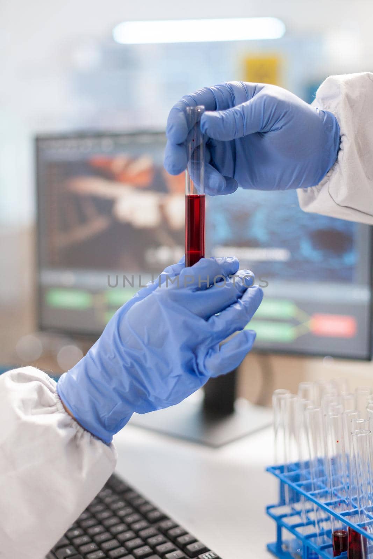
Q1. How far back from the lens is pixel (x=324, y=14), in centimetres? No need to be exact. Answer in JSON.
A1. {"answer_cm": 178}

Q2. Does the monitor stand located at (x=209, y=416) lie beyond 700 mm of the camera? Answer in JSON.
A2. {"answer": true}

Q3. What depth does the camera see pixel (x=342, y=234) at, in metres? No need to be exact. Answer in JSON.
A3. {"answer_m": 1.27}

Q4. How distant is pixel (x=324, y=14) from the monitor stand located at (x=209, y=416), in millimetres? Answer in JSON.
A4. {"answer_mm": 1006}

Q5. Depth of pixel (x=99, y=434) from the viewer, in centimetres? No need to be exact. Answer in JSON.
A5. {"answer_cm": 80}

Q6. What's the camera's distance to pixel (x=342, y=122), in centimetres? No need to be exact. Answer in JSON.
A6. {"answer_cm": 86}

